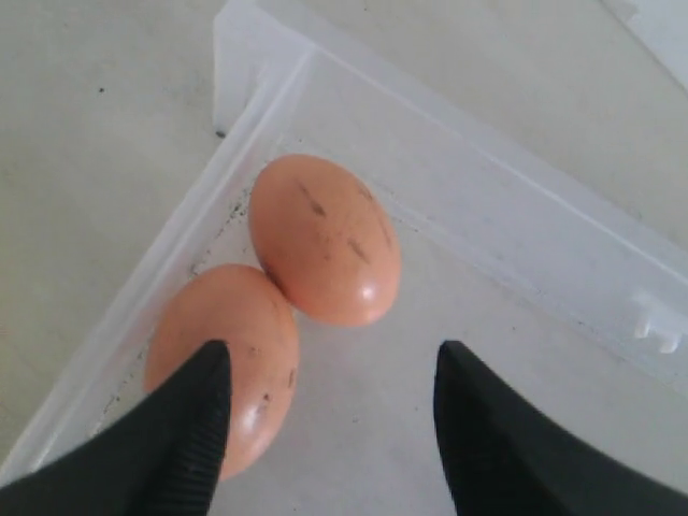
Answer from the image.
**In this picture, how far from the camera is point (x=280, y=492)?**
Roughly 0.175 meters from the viewpoint.

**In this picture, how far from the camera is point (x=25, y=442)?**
Roughly 0.161 meters from the viewpoint.

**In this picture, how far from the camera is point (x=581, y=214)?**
Roughly 0.231 meters from the viewpoint.

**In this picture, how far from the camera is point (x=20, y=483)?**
Roughly 0.067 meters from the viewpoint.

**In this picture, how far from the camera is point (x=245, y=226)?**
Roughly 0.194 meters from the viewpoint.

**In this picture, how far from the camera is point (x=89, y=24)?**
Roughly 0.199 meters from the viewpoint.

